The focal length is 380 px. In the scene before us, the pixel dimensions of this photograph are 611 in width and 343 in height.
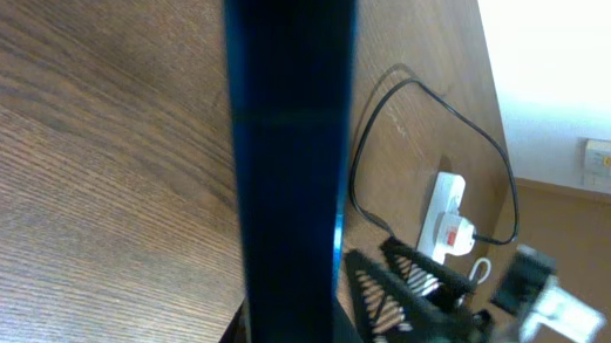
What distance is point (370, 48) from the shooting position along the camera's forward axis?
1.123ft

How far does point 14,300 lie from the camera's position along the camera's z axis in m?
0.164

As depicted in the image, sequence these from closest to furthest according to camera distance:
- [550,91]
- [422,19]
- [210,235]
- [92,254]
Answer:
1. [92,254]
2. [210,235]
3. [422,19]
4. [550,91]

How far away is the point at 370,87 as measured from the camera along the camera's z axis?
35.5 cm

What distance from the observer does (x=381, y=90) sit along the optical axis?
37.4cm

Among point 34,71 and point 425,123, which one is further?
point 425,123

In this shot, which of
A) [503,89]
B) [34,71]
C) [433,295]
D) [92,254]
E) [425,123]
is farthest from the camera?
[503,89]

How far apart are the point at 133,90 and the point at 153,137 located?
0.026 m

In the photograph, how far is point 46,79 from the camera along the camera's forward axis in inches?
6.12

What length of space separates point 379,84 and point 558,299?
0.737 feet

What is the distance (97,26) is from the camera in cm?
16.7

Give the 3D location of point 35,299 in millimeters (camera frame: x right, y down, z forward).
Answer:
(-123, 59, 170)

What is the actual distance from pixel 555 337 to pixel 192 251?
865 millimetres

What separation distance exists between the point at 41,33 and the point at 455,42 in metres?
0.475

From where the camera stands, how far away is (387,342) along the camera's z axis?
26.4 cm

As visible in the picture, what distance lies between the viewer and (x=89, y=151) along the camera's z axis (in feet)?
0.575

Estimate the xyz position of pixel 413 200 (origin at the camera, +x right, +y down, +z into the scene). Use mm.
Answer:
(137, 37, 490)

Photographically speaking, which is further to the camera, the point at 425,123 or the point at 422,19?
the point at 425,123

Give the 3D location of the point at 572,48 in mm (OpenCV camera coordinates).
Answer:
(378, -174, 541)

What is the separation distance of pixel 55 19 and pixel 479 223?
795 millimetres

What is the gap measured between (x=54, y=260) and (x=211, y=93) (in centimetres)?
11.8

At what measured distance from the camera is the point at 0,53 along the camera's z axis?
0.466 ft
